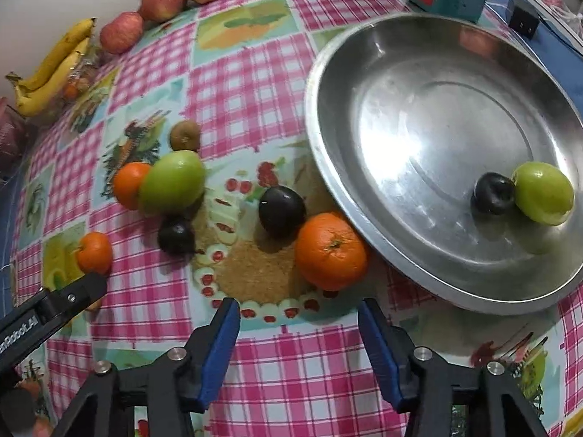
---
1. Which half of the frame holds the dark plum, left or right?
Right
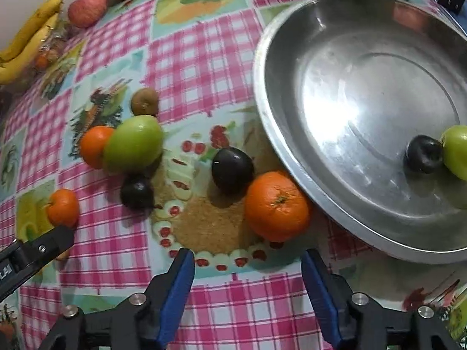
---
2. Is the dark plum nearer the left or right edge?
Right
